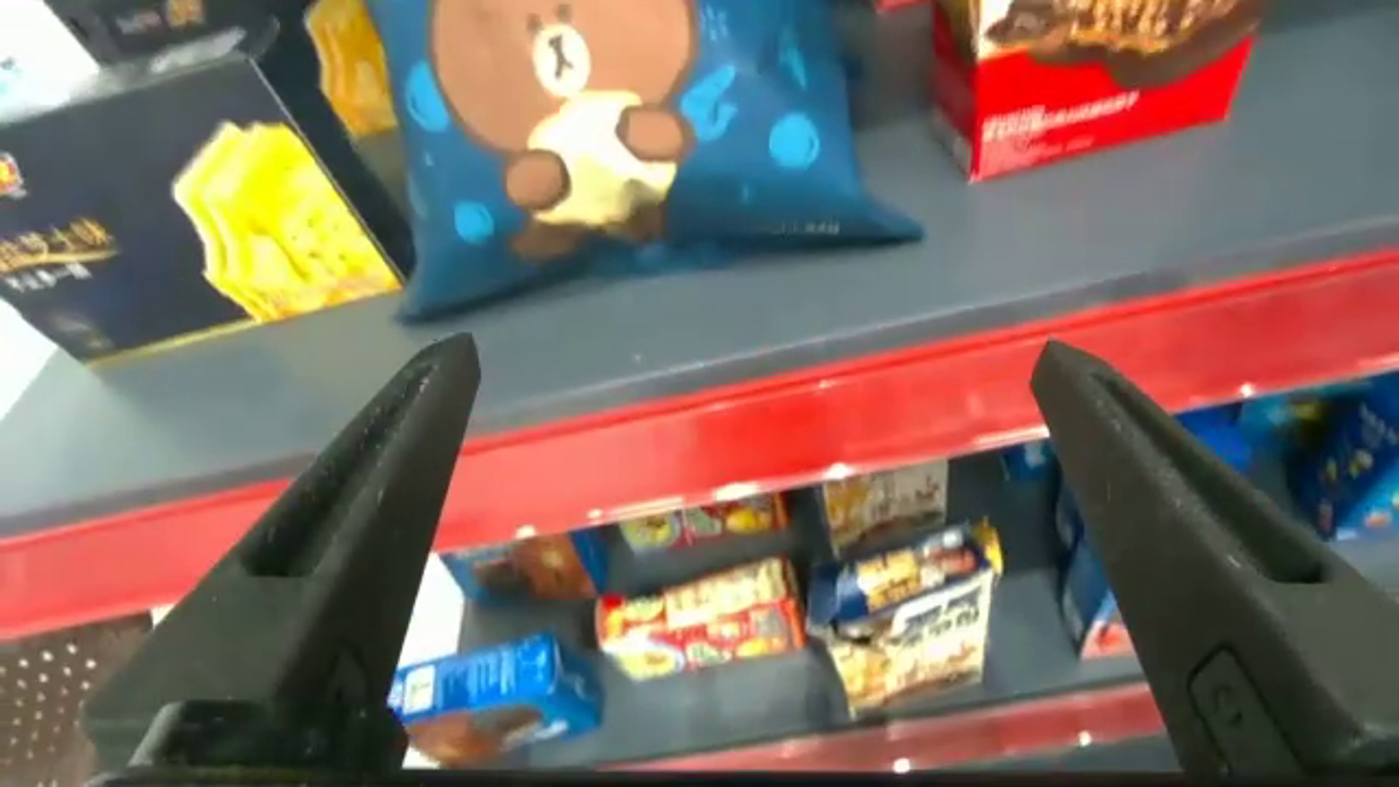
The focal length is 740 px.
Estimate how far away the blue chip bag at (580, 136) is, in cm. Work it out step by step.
True span ≈ 14.4 cm
Opposite edges: (409, 156), (846, 107)
Span in pixels = √((846 − 409)² + (156 − 107)²) = 440 px
Distance = focal length × true span / span in pixels = 740 × 14.4 / 440 = 24.2 cm
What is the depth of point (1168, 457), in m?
0.099
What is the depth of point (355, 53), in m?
0.384
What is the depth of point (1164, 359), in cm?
23.4
